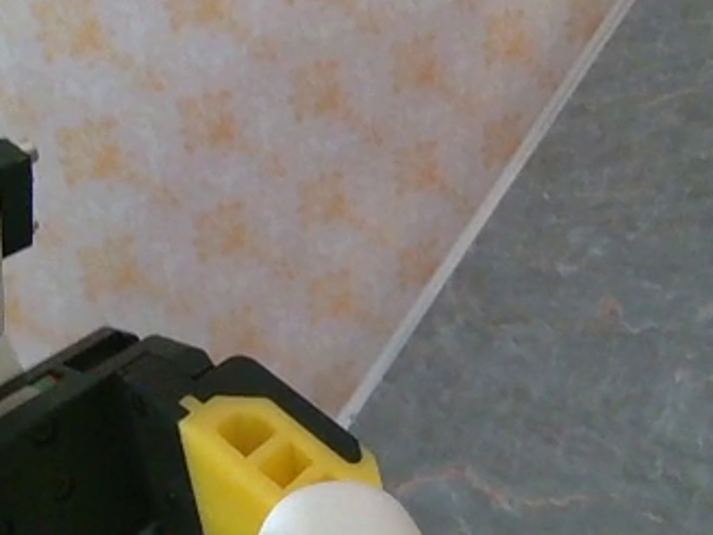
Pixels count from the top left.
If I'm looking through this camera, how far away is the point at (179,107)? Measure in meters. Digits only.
0.673

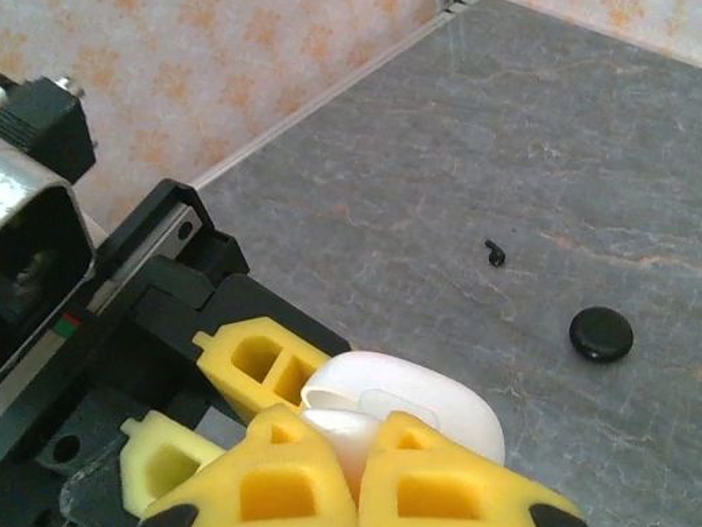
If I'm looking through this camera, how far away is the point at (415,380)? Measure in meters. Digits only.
0.113

